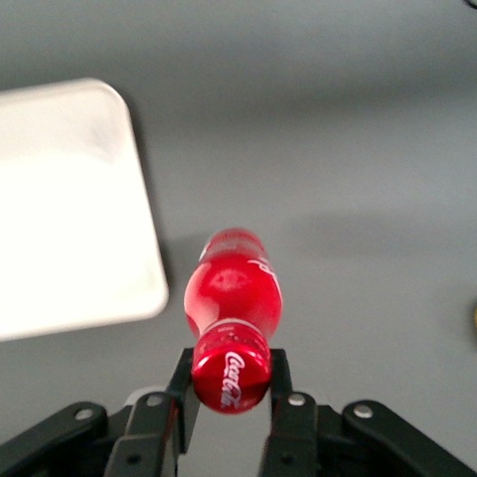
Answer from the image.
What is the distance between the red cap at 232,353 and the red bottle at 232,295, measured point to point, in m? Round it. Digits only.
0.04
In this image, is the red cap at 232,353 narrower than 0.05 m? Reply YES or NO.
YES
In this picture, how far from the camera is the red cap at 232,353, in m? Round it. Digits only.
0.12
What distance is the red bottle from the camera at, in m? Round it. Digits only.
0.17
